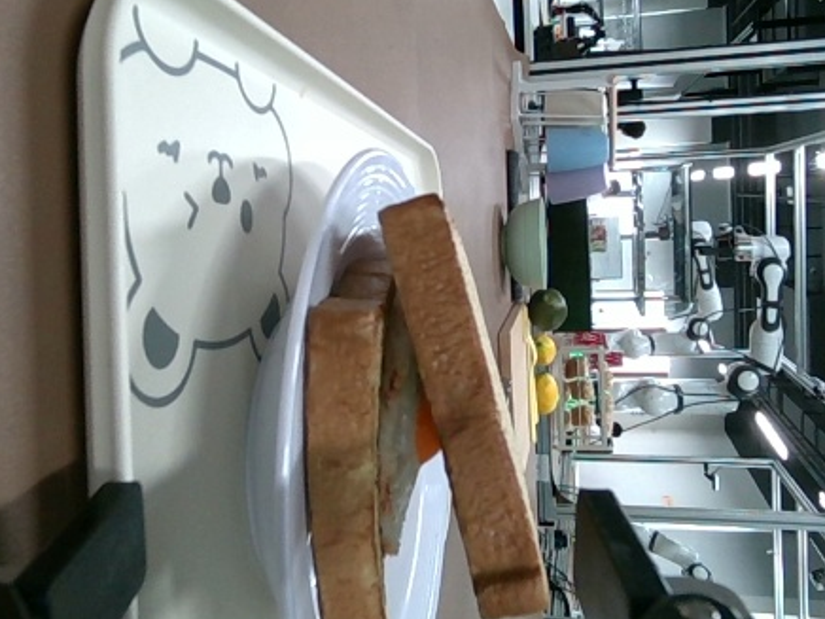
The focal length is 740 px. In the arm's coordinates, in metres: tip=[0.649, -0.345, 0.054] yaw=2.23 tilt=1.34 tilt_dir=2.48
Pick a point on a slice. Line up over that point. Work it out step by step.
Slice: pixel (462, 409)
Going straight down, the gripper lands at: (136, 518)
Offset right in the picture ≈ 0.040 m
Offset up in the picture ≈ 0.024 m
Picture right, in the arm's axes = (cos(yaw), sin(yaw)) = (cos(2.23), sin(2.23)) = (-0.612, 0.790)
Picture up, in the arm's axes = (-sin(yaw), cos(yaw)) = (-0.790, -0.612)
Move = offset right × picture right + offset up × picture up = 0.040 × (-0.612, 0.790) + 0.024 × (-0.790, -0.612) = (-0.043, 0.017) m
Goal = tip + move = (0.649, -0.345) + (-0.043, 0.017) = (0.606, -0.328) m
Distance to move = √((-0.043)² + 0.017²) = 0.046 m
Lined up before moving (within 0.02 m)? 0.046 ≥ 0.02, so no
